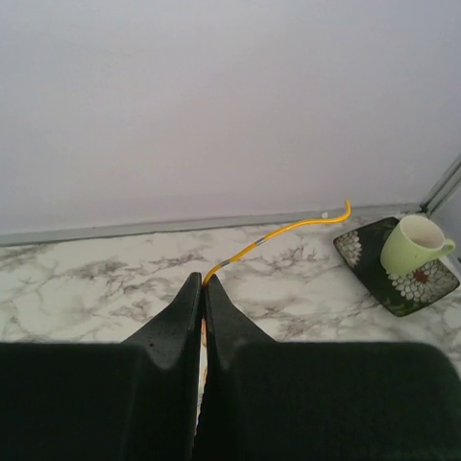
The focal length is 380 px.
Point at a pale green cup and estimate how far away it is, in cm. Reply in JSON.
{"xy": [416, 242], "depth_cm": 70.7}
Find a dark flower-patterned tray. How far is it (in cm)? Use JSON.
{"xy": [403, 295], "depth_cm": 70.7}
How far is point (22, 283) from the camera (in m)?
0.632
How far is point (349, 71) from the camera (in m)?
0.595
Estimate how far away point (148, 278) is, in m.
0.672
